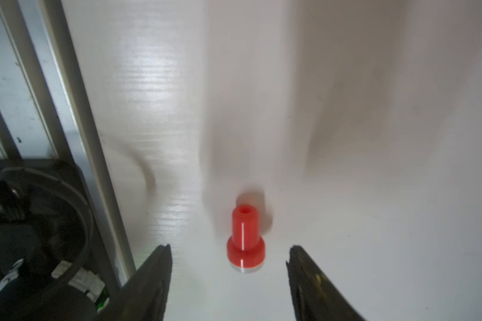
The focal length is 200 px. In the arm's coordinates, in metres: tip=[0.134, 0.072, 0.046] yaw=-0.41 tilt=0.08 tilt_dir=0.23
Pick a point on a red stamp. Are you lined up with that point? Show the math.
Red stamp: at (244, 231)
Where the gripper would land: (226, 199)
Gap right in the picture ~ 0.010 m
Gap up in the picture ~ -0.011 m
Picture right, in the arm's axes = (cos(yaw), sin(yaw)) = (cos(-0.41), sin(-0.41)) = (0.917, -0.399)
Picture up, in the arm's axes = (-sin(yaw), cos(yaw)) = (0.399, 0.917)
Move = gap right * picture right + gap up * picture up = 0.010 * (0.917, -0.399) + (-0.011) * (0.399, 0.917) = (0.005, -0.014) m
Target = tip + move = (0.134, 0.072) + (0.005, -0.014) = (0.139, 0.058) m
Length of the move = sqrt(0.005**2 + (-0.014)**2) = 0.015 m
Lined up (within 0.02 m)? 0.015 < 0.02, so yes
